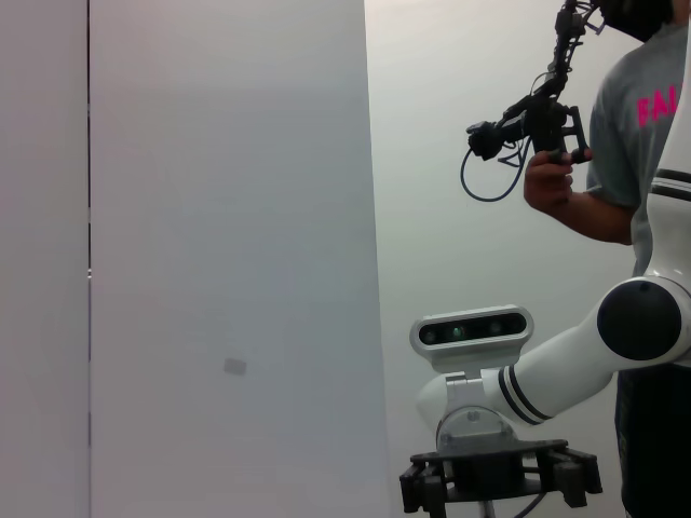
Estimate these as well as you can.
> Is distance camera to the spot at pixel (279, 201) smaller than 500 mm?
No.
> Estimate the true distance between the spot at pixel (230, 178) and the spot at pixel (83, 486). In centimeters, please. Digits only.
42.5
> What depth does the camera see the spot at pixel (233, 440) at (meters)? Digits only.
0.847
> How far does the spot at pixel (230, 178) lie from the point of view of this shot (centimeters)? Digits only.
88.7
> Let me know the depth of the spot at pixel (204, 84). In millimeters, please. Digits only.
901
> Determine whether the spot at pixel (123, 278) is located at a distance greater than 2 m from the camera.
No.
